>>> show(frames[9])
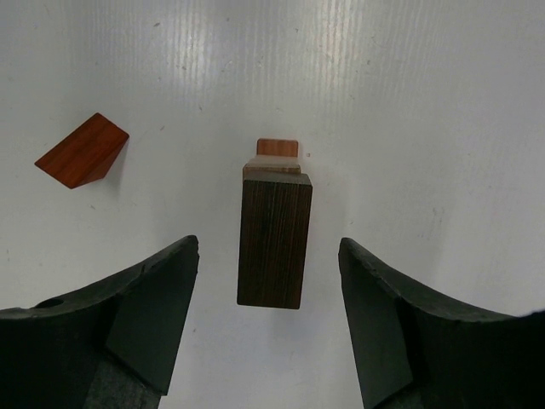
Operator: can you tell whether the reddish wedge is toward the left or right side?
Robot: left
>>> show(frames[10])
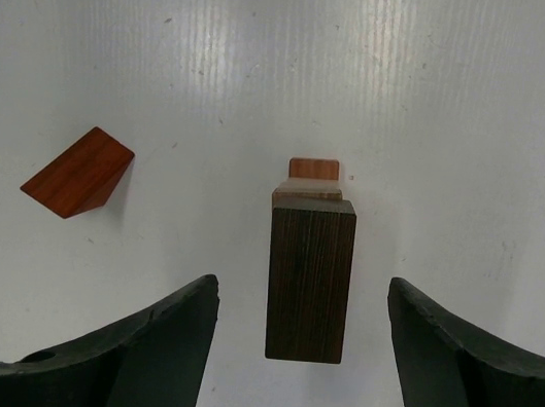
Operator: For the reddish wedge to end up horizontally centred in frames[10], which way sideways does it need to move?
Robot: right
